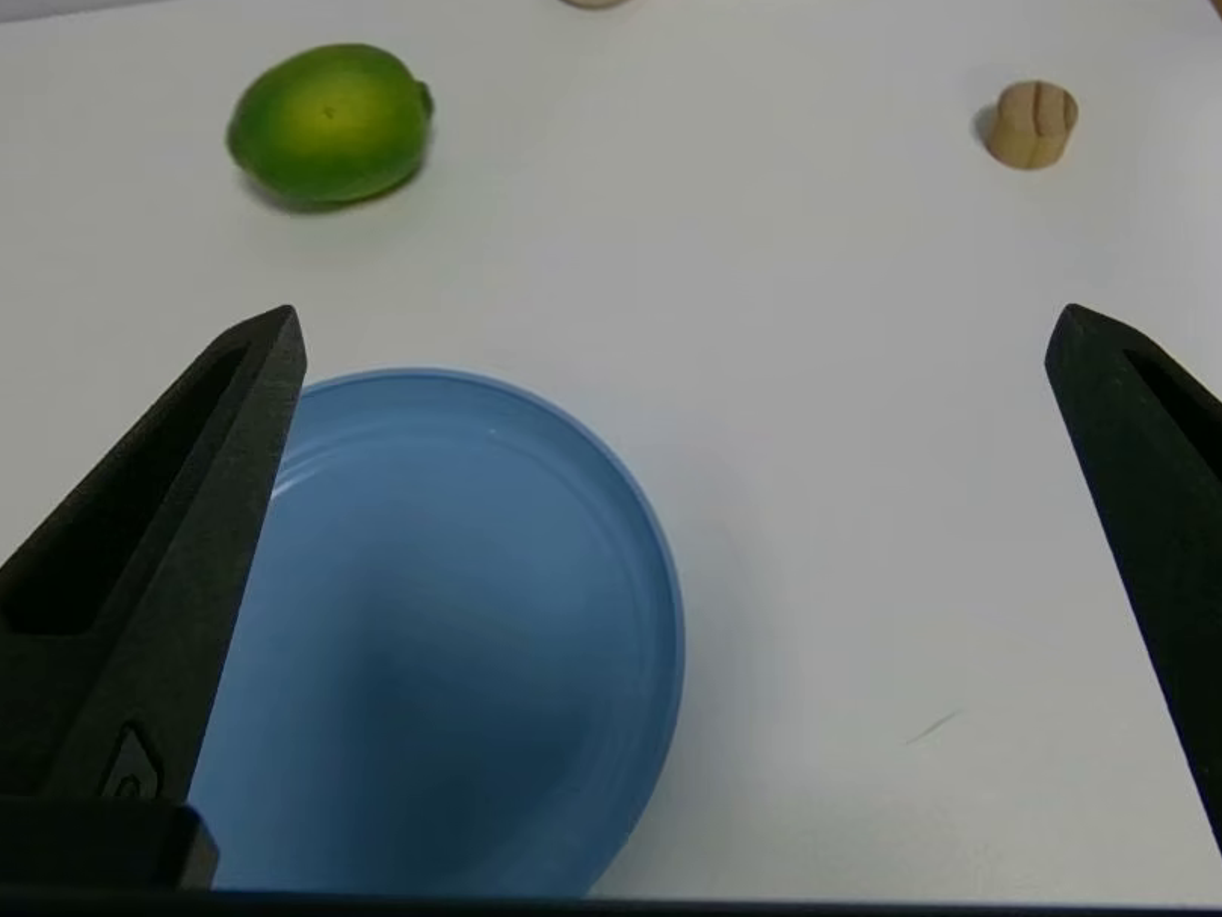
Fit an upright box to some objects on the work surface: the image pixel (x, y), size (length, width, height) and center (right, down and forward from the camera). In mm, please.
green lime: [334, 123], [80, 40, 64], [-113, -129, 398] mm
wooden cork: [1032, 123], [30, 30, 22], [174, -136, 400] mm

